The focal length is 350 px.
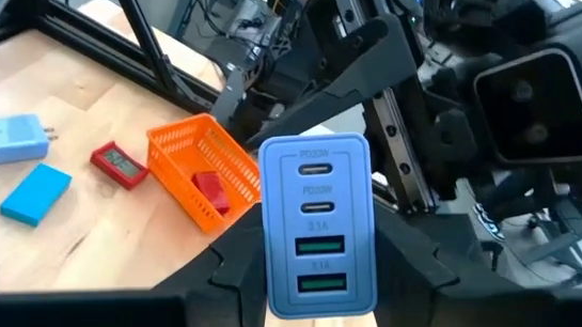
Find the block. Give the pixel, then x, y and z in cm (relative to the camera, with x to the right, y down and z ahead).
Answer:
(35,193), at (-25.5, 3.0, 34.0)

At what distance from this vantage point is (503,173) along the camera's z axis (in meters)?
0.17

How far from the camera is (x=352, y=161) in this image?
3.37 inches

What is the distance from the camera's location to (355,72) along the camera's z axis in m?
0.15

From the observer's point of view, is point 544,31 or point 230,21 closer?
point 544,31

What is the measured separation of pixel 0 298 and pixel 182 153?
0.48m

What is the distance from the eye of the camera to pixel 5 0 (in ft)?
1.43

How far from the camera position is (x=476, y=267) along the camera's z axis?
66mm

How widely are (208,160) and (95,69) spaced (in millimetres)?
223

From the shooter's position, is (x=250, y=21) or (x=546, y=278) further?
(x=546, y=278)

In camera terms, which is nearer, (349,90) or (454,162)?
(349,90)

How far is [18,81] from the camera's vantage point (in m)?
0.43

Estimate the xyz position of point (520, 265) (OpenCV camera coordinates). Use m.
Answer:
(1.861, 0.826, 2.840)

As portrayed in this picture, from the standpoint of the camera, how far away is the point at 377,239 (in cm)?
8.6

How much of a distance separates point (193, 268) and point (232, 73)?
659 millimetres

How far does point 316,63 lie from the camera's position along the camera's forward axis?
0.602 ft

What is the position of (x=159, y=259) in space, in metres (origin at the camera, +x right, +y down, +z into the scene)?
(-0.146, 0.106, 0.383)

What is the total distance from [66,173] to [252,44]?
86.24 inches
